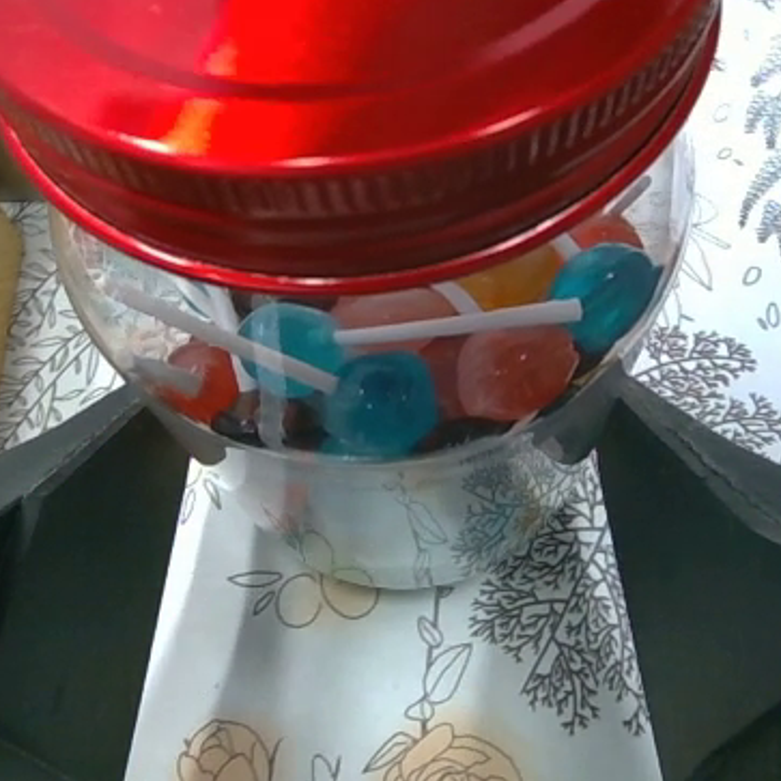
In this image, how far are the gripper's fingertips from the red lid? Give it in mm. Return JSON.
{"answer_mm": 102}

